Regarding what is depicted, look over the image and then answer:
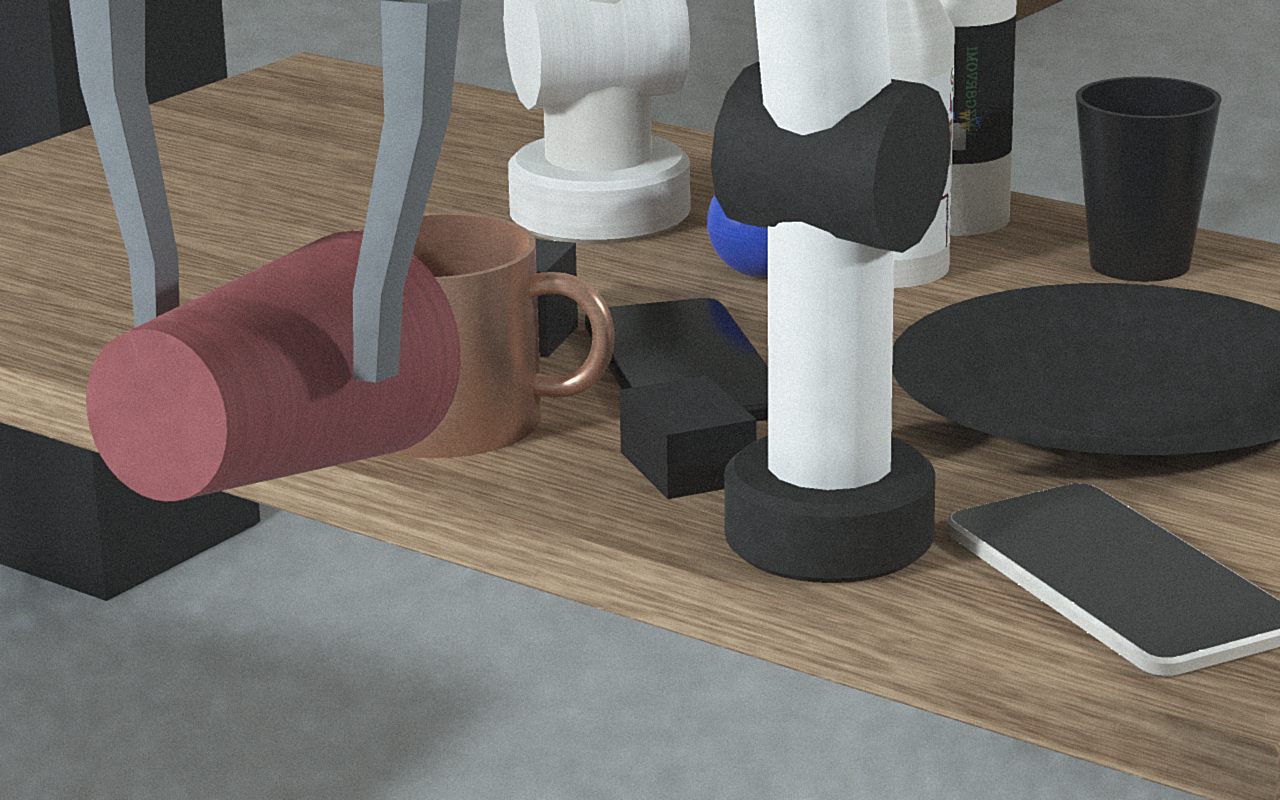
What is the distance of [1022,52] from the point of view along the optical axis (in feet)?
15.12

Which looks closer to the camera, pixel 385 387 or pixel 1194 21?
pixel 385 387

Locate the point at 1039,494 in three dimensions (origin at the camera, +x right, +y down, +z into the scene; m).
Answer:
(0.169, 0.040, 1.254)

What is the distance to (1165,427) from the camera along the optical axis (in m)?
1.33

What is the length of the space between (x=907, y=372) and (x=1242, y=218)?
102.16 inches

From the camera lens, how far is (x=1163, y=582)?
117.4 centimetres

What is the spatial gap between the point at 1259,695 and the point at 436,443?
397 millimetres

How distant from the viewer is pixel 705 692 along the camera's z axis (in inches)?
105.77

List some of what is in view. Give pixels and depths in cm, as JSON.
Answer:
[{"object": "block", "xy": [683, 434], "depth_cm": 126.7}, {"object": "phone", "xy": [1122, 578], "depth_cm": 117.8}]

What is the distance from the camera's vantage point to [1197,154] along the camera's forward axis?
4.879ft

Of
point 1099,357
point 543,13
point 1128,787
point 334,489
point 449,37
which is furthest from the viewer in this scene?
point 1128,787

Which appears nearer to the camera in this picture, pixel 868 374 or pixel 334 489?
pixel 868 374

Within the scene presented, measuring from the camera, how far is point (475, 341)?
4.281 ft

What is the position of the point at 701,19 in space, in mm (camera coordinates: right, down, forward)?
(100, -619, 4825)

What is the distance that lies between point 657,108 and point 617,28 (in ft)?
9.29

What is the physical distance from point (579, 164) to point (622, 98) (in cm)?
4.3

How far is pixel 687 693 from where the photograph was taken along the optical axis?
8.811 ft

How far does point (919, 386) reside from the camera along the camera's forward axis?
135.2 centimetres
